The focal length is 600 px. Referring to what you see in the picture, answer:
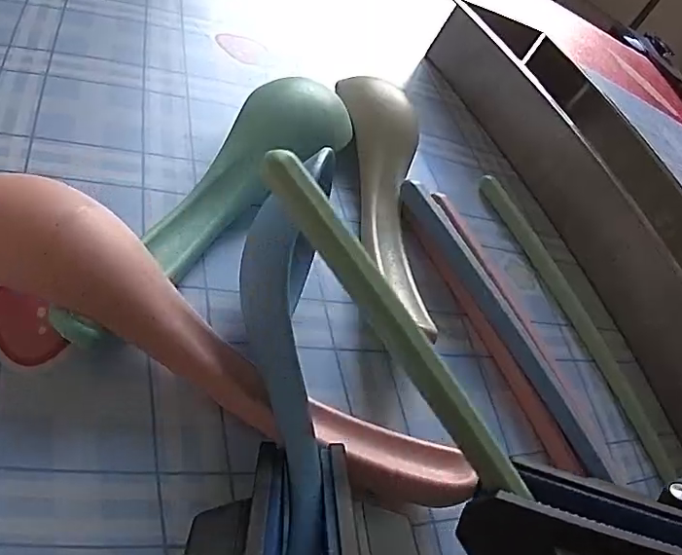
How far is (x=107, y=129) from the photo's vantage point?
0.175m

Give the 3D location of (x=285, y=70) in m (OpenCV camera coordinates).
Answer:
(-0.023, -0.089, 0.245)

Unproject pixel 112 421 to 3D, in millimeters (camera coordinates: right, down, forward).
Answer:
(-49, 31, 120)

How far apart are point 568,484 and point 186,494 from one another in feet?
0.273

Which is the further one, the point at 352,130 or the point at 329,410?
the point at 352,130

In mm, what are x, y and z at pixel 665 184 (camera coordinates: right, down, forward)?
(181, -53, 296)

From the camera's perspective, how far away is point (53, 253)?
11.3 centimetres

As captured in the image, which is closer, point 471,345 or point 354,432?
point 354,432

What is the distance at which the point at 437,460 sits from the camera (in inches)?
5.40

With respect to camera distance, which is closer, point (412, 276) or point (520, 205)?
point (412, 276)

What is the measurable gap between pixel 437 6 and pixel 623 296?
0.278m

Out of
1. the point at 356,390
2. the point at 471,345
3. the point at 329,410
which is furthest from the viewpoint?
the point at 471,345

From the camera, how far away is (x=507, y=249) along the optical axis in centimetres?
23.6

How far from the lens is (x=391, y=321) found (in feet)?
0.384

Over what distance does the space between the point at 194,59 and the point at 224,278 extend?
109 millimetres

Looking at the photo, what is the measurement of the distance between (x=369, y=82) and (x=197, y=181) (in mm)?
92

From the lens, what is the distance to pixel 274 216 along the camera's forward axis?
0.422ft

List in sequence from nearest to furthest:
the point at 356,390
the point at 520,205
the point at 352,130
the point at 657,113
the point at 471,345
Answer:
the point at 356,390
the point at 471,345
the point at 352,130
the point at 520,205
the point at 657,113

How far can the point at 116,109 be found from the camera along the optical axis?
7.17 inches

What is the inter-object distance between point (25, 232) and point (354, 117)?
13.9 cm

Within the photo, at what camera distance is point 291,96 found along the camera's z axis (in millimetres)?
187

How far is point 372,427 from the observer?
13.4 cm

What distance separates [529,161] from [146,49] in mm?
181
